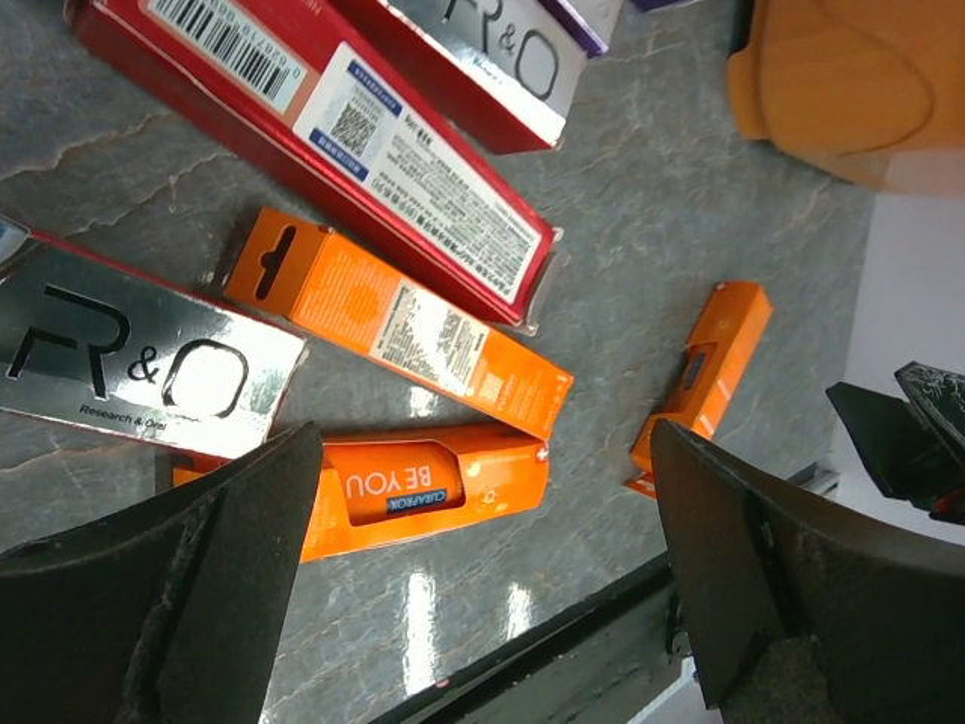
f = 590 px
If you covered the half of the photo that doesn't show the silver carton at pixel (109, 350), which half would stay visible, left or right?
=> left
Which half of the photo would you search to find the part of the red carton at pixel (276, 76), right or left?
=> left
Which half of the frame is the better place to drop a tool that must not touch the silver carton at pixel (109, 350), left or right?
=> right
